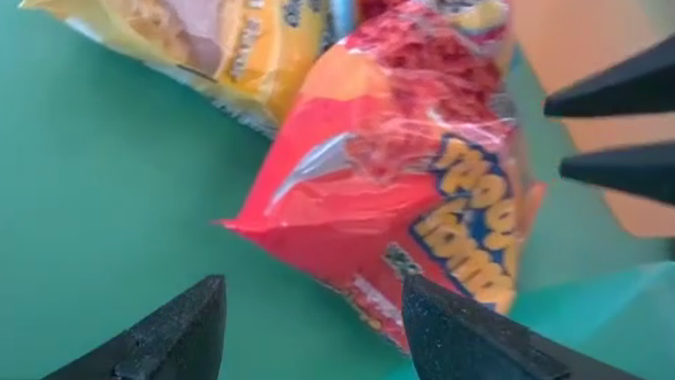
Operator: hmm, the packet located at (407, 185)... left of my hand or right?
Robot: Right, that's it.
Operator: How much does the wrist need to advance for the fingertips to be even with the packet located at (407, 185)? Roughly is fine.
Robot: 4 cm from the fingertips.
